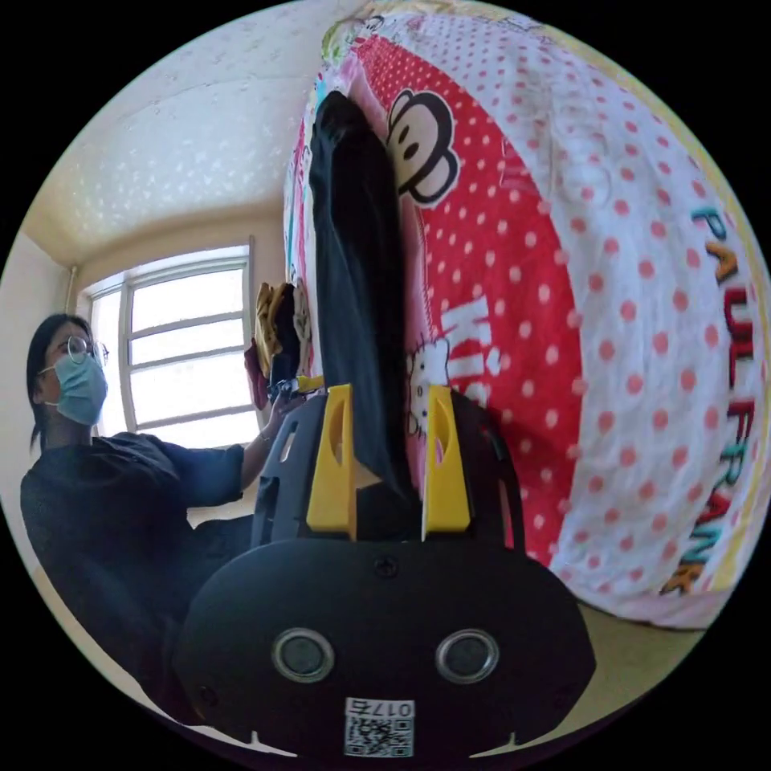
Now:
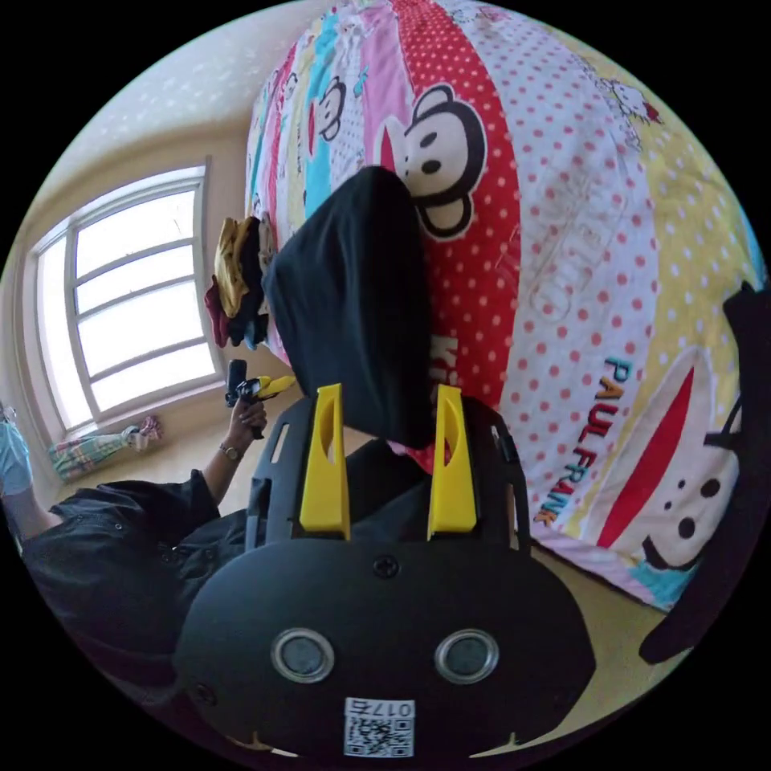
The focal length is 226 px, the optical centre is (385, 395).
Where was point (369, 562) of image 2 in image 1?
on the gripper
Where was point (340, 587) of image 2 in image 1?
on the gripper
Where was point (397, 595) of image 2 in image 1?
on the gripper
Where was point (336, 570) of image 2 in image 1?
on the gripper
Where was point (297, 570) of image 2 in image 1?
on the gripper
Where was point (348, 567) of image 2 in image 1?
on the gripper
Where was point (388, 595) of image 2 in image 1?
on the gripper
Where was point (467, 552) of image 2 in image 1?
on the gripper
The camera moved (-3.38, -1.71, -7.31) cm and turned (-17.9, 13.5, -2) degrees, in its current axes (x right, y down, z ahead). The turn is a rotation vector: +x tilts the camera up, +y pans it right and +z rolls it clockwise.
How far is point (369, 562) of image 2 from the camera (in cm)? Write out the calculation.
In image 1: it moves with the camera, so can't triangulate
Depth ≈ 4.5 cm
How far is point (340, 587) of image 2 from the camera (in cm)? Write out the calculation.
In image 1: it moves with the camera, so can't triangulate
Depth ≈ 4.0 cm
